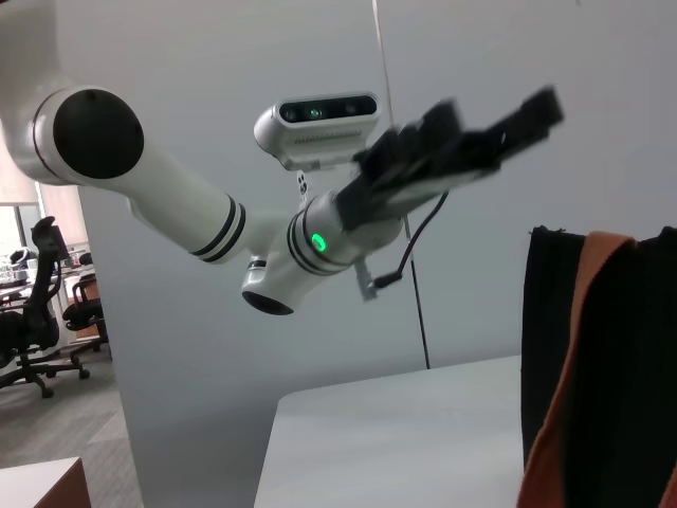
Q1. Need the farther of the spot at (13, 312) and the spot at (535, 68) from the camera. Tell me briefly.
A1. The spot at (13, 312) is further.

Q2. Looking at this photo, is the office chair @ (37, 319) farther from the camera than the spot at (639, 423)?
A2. yes

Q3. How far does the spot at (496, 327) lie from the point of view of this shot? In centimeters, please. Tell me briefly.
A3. 81.6 cm.

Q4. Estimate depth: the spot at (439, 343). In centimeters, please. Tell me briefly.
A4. Somewhere near 81.8 cm.

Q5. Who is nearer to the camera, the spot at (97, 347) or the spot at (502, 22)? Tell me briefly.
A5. The spot at (502, 22) is closer.

